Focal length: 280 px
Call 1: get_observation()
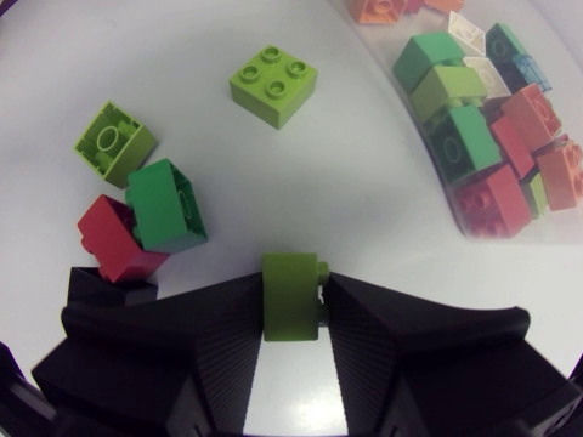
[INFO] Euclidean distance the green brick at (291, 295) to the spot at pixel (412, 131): 11.0cm.
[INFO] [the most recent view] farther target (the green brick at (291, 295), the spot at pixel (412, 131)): The spot at pixel (412, 131).
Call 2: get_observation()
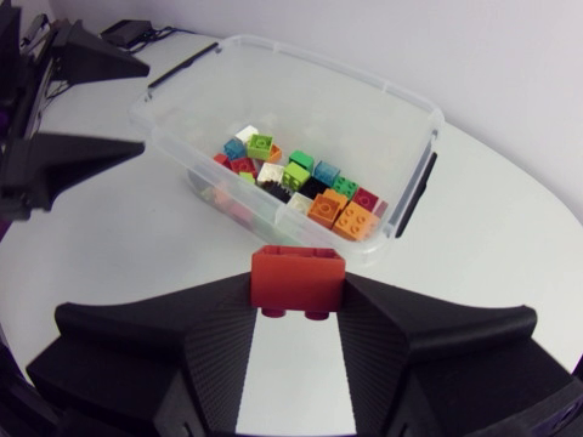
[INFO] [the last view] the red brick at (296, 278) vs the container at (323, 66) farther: The container.
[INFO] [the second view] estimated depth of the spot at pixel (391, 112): 26.1cm.
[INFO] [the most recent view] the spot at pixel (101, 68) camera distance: 15.4cm.
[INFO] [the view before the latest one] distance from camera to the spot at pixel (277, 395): 11.3cm.
